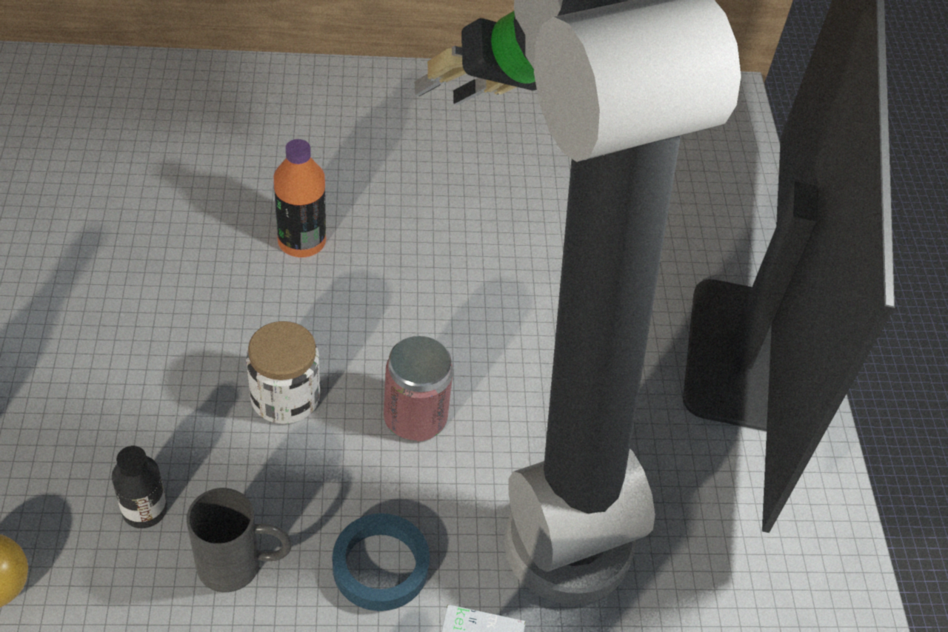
Going straight from the jar at (418, 388) to the bottle at (138, 488) covers 0.3 metres.
Going straight from point (532, 180) to point (822, 214) covers 0.5 metres.
Going straight from point (782, 315) to point (687, 149) covers 0.4 metres.
Going straight from point (932, 472) to point (740, 388) covers 1.0 metres.
Point (336, 430) appears at a camera distance of 1.4 metres.
Of point (932, 472) and the jar at (418, 388), the camera is farther from point (932, 472).
